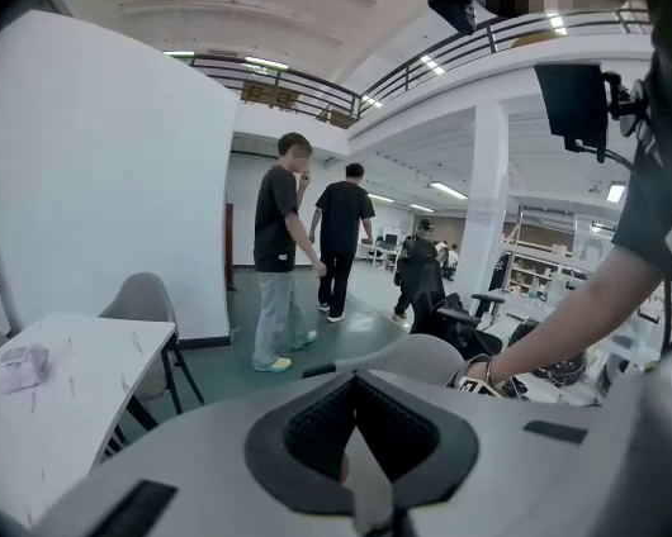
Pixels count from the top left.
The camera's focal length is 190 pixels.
From the camera, how far is the spot at [369, 291] in m? Format: JSON
Answer: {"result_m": 3.33}
From the camera, how far is the spot at [244, 295] in m? Format: JSON
Answer: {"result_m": 2.56}
From the camera, how far is the spot at [361, 314] in m? Format: JSON
Answer: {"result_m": 2.46}
From the camera, how far is the spot at [299, 96] in m? Format: JSON
Answer: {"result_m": 2.55}
From the camera, how far is the spot at [318, 188] in m? Format: JSON
Answer: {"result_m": 3.87}
From the camera, how far is the spot at [479, 342] in m? Format: JSON
Answer: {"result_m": 0.94}
